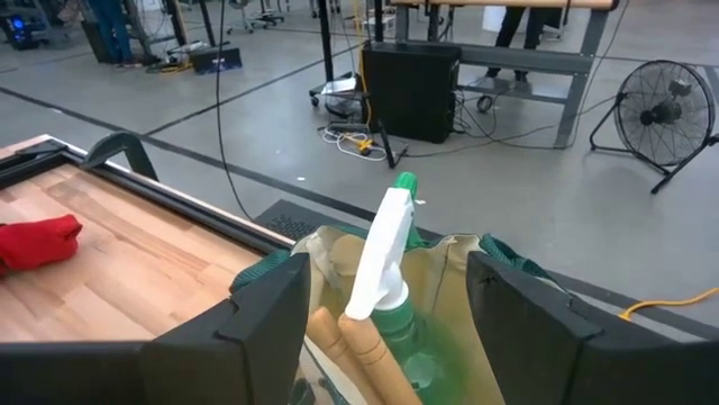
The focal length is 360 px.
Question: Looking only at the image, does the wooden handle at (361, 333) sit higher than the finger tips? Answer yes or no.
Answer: No

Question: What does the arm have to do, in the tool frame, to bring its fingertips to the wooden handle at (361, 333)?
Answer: Left: 0.009 m, down: 0.065 m and forward: 0.048 m

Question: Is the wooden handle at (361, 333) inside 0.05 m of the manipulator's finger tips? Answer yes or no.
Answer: No

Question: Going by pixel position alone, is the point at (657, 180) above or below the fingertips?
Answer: Above

